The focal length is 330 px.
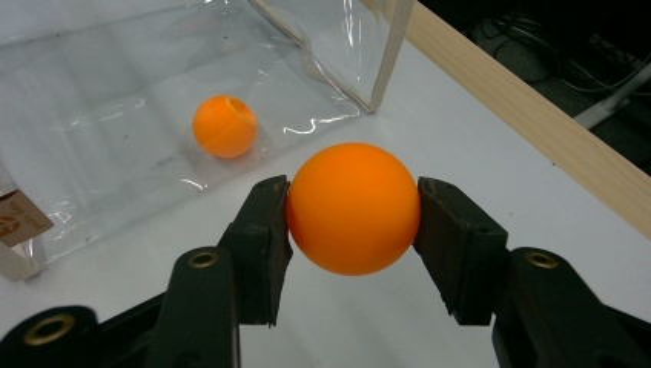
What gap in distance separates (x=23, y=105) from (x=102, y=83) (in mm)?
50

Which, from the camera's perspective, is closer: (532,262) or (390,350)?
(532,262)

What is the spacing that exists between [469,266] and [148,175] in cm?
20.7

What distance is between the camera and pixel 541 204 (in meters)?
0.245

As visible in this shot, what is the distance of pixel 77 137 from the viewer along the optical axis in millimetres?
223

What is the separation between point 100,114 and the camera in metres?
0.235

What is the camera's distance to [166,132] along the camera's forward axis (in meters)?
0.235

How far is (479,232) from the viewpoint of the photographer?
0.067 meters

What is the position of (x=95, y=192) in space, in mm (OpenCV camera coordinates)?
(-142, 6, 205)

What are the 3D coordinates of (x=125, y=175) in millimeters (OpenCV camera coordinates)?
(-128, -5, 213)

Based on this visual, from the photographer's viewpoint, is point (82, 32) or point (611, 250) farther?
point (82, 32)

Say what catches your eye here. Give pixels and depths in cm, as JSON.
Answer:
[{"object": "round orange ball", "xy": [353, 207], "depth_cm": 7.7}]

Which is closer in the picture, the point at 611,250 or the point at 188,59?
the point at 611,250

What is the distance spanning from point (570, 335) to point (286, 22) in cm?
32.6

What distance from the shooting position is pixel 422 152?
0.842 feet

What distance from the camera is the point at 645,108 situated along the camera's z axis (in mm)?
1358

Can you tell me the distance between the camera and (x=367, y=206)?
7.7 centimetres

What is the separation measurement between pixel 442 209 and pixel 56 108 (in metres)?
0.273
